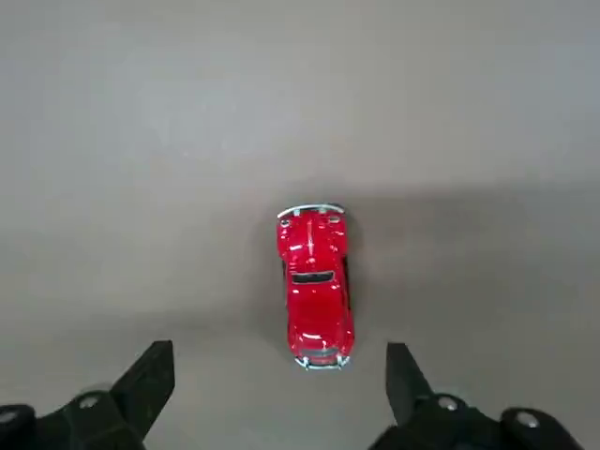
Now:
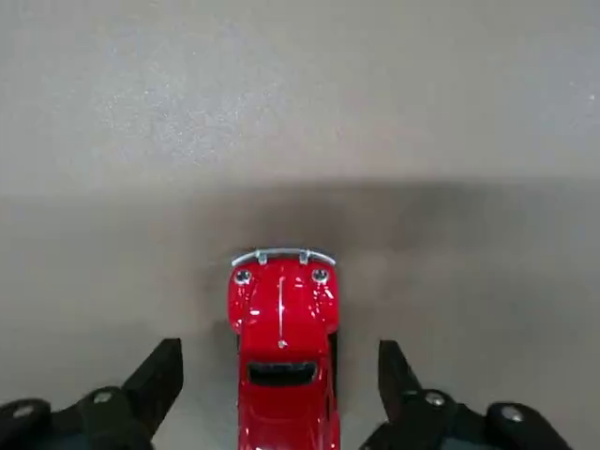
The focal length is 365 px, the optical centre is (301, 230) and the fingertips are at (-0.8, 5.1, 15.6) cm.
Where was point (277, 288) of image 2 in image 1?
[307, 228]
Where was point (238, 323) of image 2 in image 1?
[284, 250]
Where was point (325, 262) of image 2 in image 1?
[336, 210]
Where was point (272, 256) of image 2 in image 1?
[302, 210]
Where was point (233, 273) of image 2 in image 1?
[279, 221]
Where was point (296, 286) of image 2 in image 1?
[319, 227]
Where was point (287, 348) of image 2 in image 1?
[315, 263]
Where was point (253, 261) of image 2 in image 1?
[290, 214]
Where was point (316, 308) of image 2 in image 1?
[332, 240]
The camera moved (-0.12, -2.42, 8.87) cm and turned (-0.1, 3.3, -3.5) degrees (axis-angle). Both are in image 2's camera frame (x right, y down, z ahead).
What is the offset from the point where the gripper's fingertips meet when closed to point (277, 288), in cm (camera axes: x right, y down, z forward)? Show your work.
In image 1: (307, 228)
Lens distortion: small
Corrected for the turn = (307, 228) rotated by (0.1, -3.3, 3.5) degrees = (286, 227)
Parallax in y = 227 − 288 = -61 px
Pixels from centre = 227 − 230 = -3 px
Depth = (focal length × move down − pixels from centre × move ahead) ÷ parallax = (365 × (-2.42) − (-3) × 8.87) ÷ (-61) = (-883.3 − (-26.61)) ÷ (-61) = -856.69 ÷ (-61) = 14.0 cm
Right of the camera = (x − centre x) × depth ÷ focal length = (277 − 301) × 14.0 ÷ 365 = -0.9 cm
Down from the camera = (y − centre y) × depth ÷ focal length = (288 − 230) × 14.0 ÷ 365 = 2.2 cm
Offset = (right, down, depth) − fingertips = (-0.9, 2.2, 14.0) − (-0.8, 5.1, 15.6) = (-0.1, -2.9, -1.6) cm
Between the fingers? no
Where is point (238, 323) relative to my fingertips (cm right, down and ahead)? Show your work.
In image 1: (284, 250)
Lens distortion: small
Corrected for the turn = (284, 250) rotated by (0.1, -3.3, 3.5) degrees = (262, 248)
Parallax in y = 248 − 323 = -75 px
Pixels from centre = 248 − 230 = 18 px
Depth = (focal length × move down − pixels from centre × move ahead) ÷ parallax = (365 × (-2.42) − 18 × 8.87) ÷ (-75) = (-883.3 − 159.66) ÷ (-75) = -1042.96 ÷ (-75) = 13.9 cm
Right of the camera = (x − centre x) × depth ÷ focal length = (238 − 301) × 13.9 ÷ 365 = -2.4 cm
Down from the camera = (y − centre y) × depth ÷ focal length = (323 − 230) × 13.9 ÷ 365 = 3.5 cm
Offset = (right, down, depth) − fingertips = (-2.4, 3.5, 13.9) − (-0.8, 5.1, 15.6) = (-1.6, -1.6, -1.7) cm
Between the fingers? maybe
